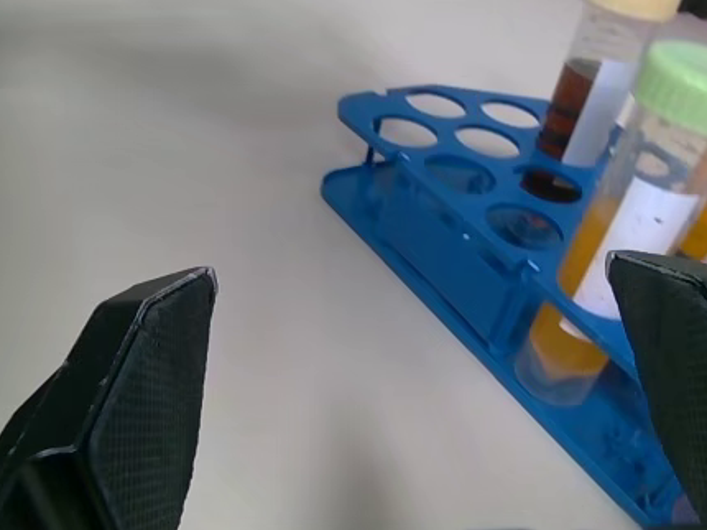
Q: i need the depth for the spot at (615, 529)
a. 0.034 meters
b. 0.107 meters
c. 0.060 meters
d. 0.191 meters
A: d
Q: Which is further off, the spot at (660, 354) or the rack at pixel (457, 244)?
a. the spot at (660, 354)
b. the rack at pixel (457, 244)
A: b
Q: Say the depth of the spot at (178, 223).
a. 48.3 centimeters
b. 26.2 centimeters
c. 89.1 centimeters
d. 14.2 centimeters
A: b
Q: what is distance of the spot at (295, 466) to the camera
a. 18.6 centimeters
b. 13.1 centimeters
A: a
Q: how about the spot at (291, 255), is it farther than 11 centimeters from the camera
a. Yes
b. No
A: a
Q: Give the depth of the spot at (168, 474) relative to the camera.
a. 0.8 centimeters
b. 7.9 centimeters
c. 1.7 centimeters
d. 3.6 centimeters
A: b
